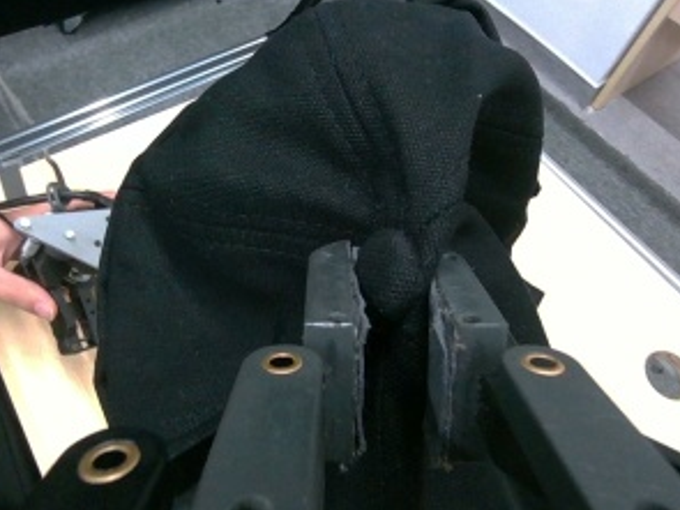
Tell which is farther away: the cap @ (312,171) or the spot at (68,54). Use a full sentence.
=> Ranking the cap @ (312,171) and the spot at (68,54) by depth, the farther comes out as the spot at (68,54).
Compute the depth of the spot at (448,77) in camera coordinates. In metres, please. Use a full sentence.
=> The distance from the camera to the spot at (448,77) is 0.111 m.
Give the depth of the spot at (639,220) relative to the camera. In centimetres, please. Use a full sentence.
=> The spot at (639,220) lies at roughly 133.8 cm from the camera.
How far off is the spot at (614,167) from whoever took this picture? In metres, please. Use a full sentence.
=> The estimated depth of the spot at (614,167) from the camera is 1.420 m.
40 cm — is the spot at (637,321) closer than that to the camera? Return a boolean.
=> False
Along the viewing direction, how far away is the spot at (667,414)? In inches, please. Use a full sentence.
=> The spot at (667,414) is at a depth of 18.4 in.
